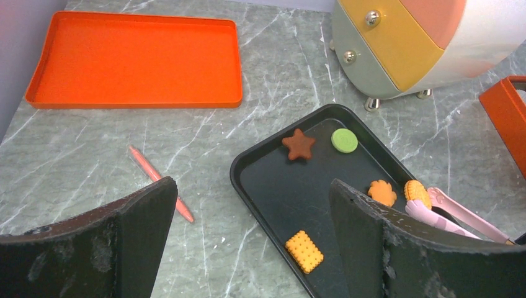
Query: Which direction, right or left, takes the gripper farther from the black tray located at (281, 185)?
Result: left
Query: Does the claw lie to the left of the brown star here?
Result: yes
